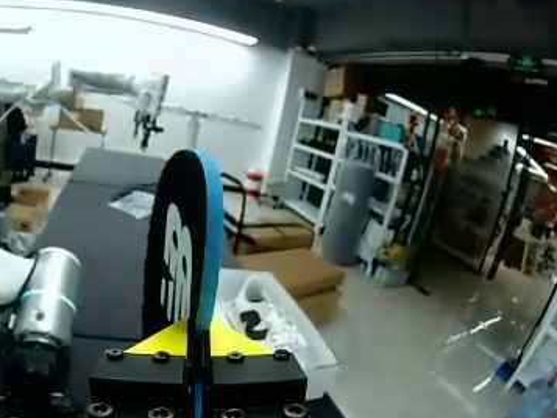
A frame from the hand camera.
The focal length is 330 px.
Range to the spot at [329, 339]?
~2.209 m
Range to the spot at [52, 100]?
~1.162 m
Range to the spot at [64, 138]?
~3.918 m
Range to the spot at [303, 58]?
~5.046 m
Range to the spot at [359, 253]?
~3.779 m
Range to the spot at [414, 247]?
~3.471 m
